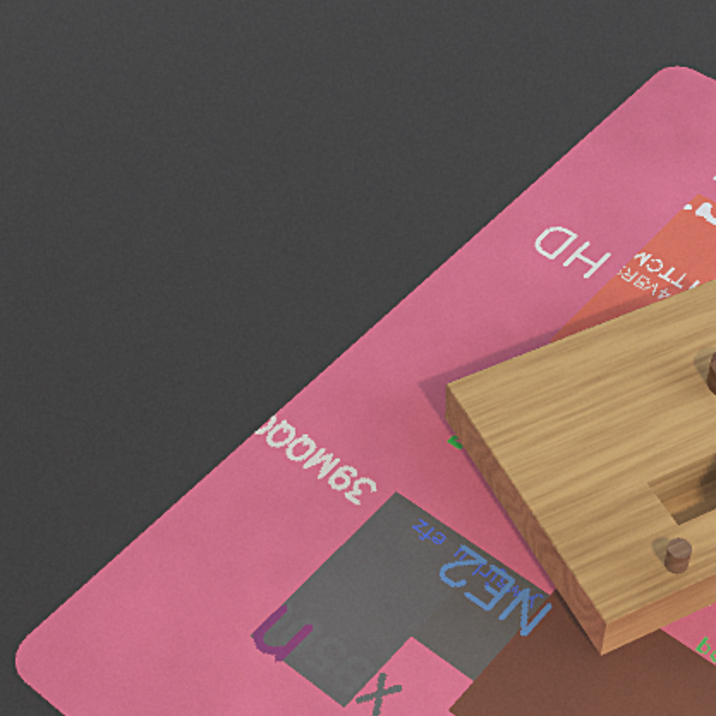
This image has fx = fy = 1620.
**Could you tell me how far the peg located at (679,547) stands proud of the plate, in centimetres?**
~1.0 centimeters

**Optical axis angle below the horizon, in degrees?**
~50°

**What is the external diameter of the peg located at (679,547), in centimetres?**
~0.9 centimeters

